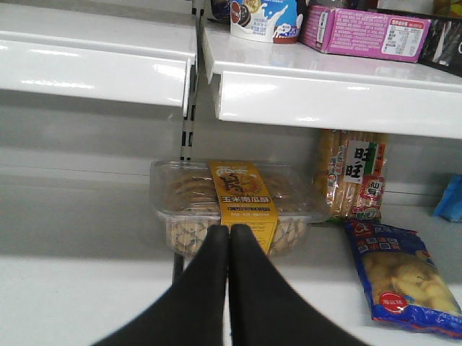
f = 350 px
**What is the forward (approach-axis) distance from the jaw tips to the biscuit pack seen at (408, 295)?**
23.7 cm.

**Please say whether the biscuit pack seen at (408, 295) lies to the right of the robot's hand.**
Yes.

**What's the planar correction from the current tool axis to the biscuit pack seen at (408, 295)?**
Right: 21.5 cm; down: 23.1 cm.

